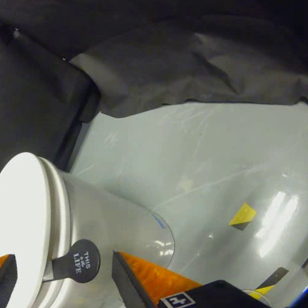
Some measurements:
From the floor at pixel (219, 154) to point (210, 139) it is 7 centimetres.
By my estimate, the floor at pixel (219, 154) is 60 centimetres from the camera.
The front-to-back separation from point (222, 233) back to point (155, 106) is 30 centimetres.
From the camera's viewpoint, the closer of point (186, 122) and point (186, 248) is point (186, 248).
The vector from point (222, 233) to point (186, 248) has a length of 11 centimetres.
The z-distance from the camera to point (196, 170) is 61 centimetres.
